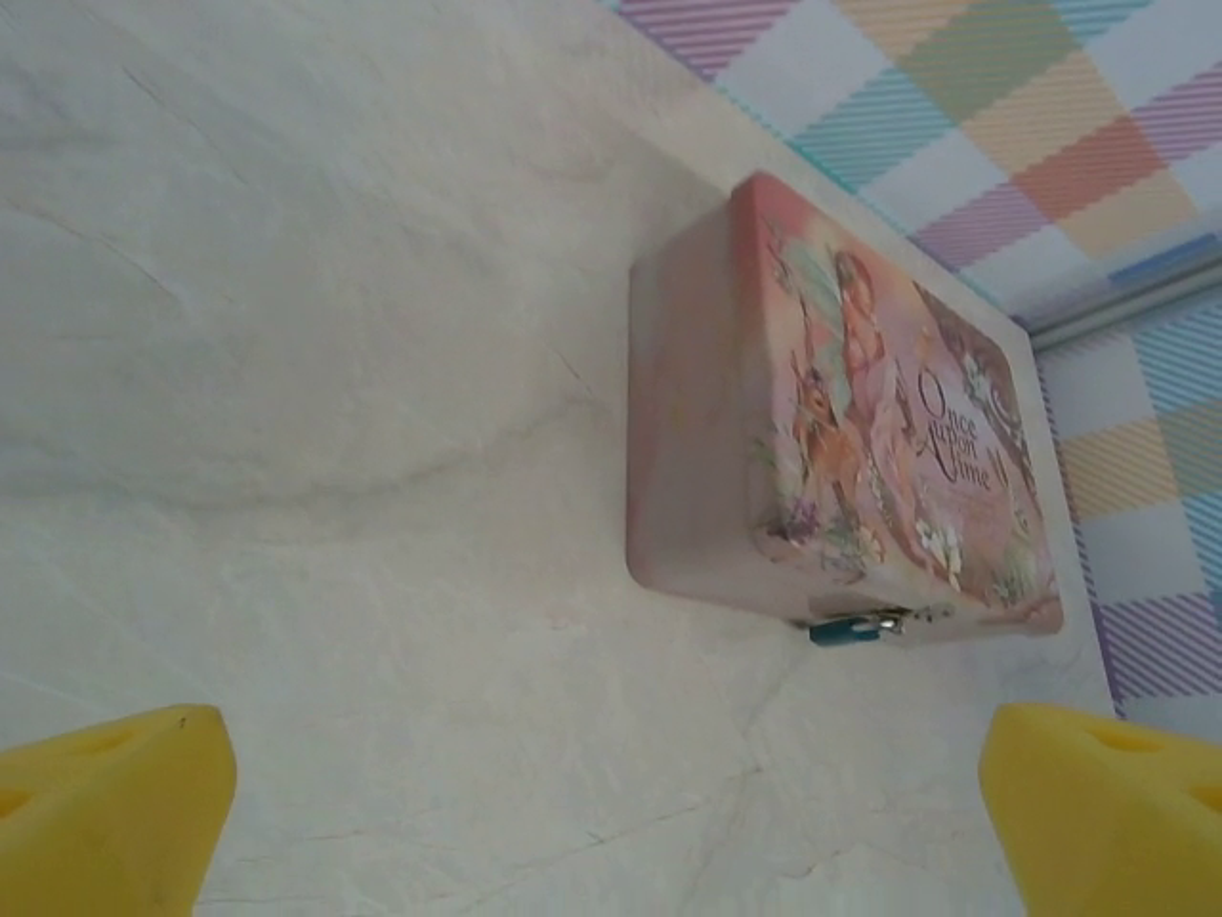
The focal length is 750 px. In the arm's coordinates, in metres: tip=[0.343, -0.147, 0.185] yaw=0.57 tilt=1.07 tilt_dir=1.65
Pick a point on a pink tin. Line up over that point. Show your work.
Pink tin: pixel (829, 459)
Where the gripper would land: (214, 779)
Offset right in the image ≈ 0.180 m
Offset up in the image ≈ 0.118 m
Image right, in the arm's axes = (cos(yaw), sin(yaw)) = (cos(0.57), sin(0.57)) = (0.842, 0.540)
Image up, in the arm's axes = (-sin(yaw), cos(yaw)) = (-0.540, 0.842)
Move = offset right * image right + offset up * image up = 0.180 * (0.842, 0.540) + 0.118 * (-0.540, 0.842) = (0.088, 0.197) m
Target = tip + move = (0.343, -0.147) + (0.088, 0.197) = (0.431, 0.050) m
Distance to move = sqrt(0.088^2 + 0.197^2) = 0.216 m
Lined up before moving (within 0.02 m)? 0.216 >= 0.02, so no
